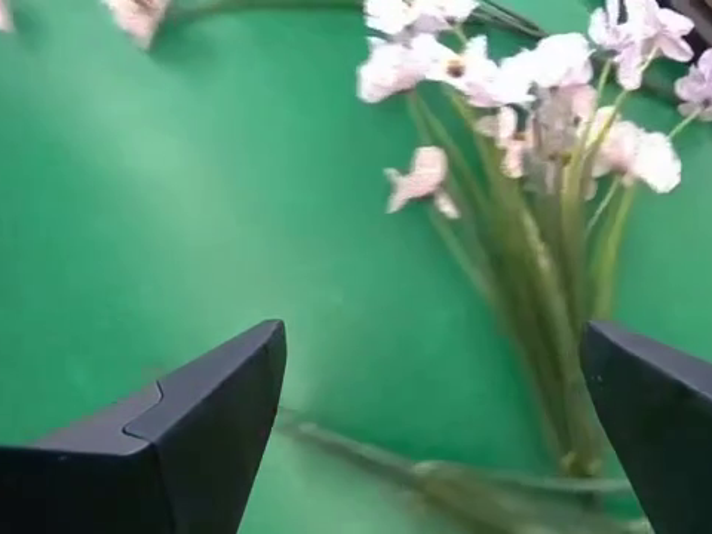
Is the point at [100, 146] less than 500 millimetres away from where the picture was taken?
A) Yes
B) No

A)

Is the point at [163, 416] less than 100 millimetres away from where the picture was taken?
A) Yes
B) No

A)

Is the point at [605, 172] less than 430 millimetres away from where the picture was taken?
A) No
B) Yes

B)

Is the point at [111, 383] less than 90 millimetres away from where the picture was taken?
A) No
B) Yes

A)

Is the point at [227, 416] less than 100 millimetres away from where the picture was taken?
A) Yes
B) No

A)

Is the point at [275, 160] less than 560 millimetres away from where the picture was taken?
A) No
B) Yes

B)

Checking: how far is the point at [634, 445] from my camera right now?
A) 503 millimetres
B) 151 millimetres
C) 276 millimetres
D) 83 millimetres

D)

